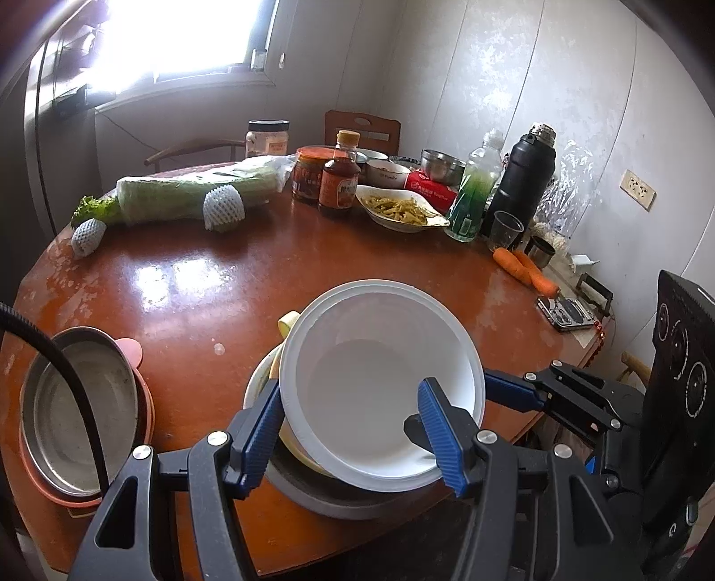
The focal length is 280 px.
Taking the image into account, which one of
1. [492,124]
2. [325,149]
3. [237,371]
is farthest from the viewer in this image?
[492,124]

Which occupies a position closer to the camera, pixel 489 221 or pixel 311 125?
pixel 489 221

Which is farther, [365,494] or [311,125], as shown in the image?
[311,125]

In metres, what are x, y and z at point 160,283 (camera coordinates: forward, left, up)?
(0.272, 0.237, 0.037)

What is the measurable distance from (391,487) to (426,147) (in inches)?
53.80

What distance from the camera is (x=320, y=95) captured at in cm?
109.7

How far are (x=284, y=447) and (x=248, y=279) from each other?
215 millimetres

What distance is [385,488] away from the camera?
101 mm

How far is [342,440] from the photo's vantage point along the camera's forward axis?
0.446 feet

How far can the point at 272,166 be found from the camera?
390 millimetres

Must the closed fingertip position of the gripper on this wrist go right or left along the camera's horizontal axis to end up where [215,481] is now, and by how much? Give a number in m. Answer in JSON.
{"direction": "left", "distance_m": 0.037}

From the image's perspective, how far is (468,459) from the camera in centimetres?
7.0

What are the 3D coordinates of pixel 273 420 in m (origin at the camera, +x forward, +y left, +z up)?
(0.097, 0.031, -0.042)

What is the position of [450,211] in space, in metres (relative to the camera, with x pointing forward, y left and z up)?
(0.484, -0.186, 0.198)

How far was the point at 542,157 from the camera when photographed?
0.38 metres

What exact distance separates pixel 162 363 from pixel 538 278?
569 millimetres

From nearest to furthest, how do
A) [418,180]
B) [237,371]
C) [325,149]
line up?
[237,371]
[325,149]
[418,180]

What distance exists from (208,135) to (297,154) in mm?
1013

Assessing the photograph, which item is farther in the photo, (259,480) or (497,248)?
(497,248)

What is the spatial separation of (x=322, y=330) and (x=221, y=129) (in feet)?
4.58

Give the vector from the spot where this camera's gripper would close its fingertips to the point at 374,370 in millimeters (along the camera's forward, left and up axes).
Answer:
(35, -12, 0)

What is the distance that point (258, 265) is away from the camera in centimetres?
32.9

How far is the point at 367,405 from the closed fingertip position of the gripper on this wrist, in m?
0.03

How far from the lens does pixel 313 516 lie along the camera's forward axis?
152mm

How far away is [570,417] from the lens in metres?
0.11

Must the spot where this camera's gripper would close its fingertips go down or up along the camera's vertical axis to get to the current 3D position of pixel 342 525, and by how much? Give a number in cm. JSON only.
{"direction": "down", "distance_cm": 11.5}

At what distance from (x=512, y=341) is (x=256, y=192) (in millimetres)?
437
